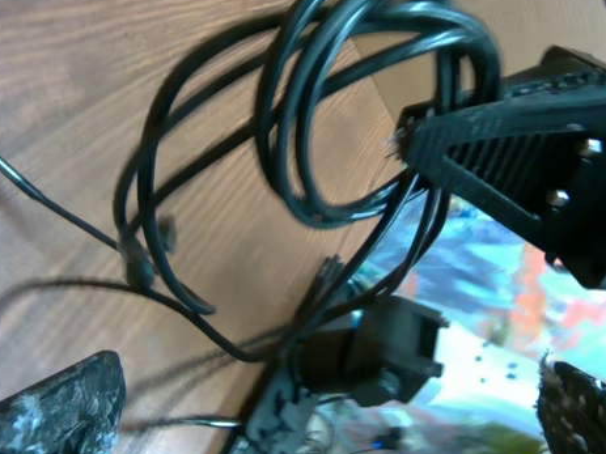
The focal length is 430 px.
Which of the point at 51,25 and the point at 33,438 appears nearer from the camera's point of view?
the point at 33,438

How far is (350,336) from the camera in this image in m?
0.37

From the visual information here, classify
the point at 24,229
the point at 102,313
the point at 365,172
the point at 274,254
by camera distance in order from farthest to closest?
the point at 365,172
the point at 274,254
the point at 102,313
the point at 24,229

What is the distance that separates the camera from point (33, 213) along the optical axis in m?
0.31

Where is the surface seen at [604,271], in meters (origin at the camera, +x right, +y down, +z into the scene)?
(0.108, 0.016, 0.143)

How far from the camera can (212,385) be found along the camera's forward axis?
391 millimetres

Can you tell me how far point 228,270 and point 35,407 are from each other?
1.197 ft

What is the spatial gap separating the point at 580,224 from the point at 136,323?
0.32m

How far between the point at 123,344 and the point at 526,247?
0.85 metres

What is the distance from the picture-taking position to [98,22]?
1.278 feet

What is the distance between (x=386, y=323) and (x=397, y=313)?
15 mm

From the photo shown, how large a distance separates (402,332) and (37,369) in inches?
10.43

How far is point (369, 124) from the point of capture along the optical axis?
754 mm

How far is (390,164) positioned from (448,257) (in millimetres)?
356

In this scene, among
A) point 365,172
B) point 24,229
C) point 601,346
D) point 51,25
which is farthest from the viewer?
point 601,346

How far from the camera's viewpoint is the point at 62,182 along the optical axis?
1.097 ft

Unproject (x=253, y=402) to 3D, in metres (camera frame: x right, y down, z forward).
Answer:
(-0.048, 0.171, 0.420)

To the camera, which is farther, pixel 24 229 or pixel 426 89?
pixel 426 89

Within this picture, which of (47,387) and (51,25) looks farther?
(51,25)

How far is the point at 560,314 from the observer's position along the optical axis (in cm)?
94.9

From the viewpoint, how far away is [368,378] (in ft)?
1.11

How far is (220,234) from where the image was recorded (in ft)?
1.43

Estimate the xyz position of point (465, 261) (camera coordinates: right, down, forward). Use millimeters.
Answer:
(390, 82, 994)
